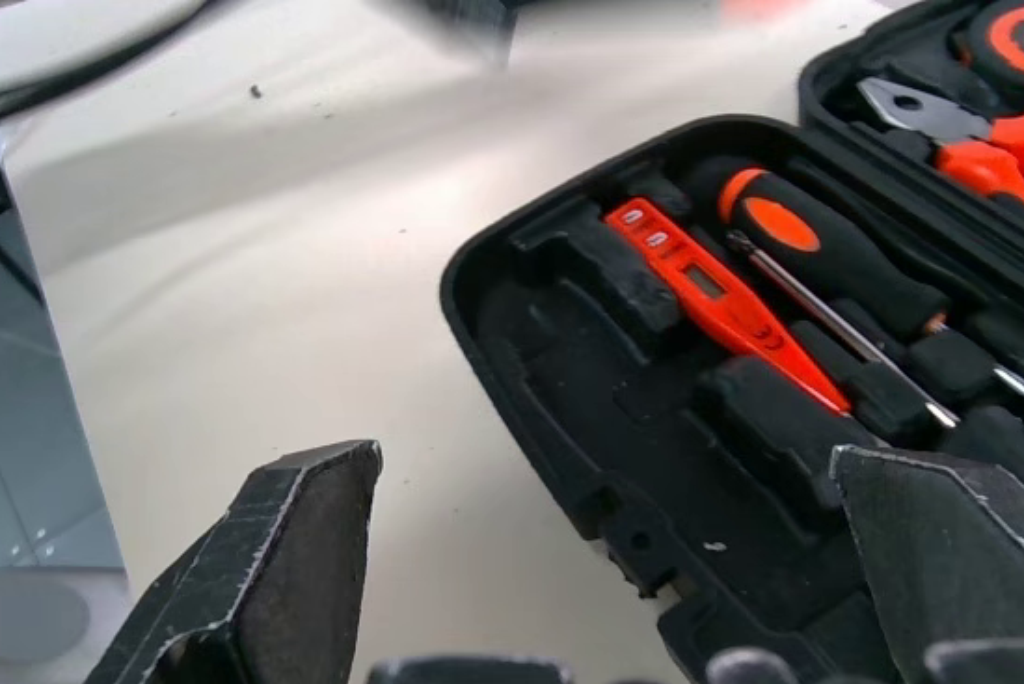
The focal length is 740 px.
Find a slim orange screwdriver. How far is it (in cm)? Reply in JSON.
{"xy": [719, 297], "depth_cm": 22.2}
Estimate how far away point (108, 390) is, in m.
0.26
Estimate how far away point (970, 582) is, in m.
0.07
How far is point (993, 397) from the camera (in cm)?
19.7
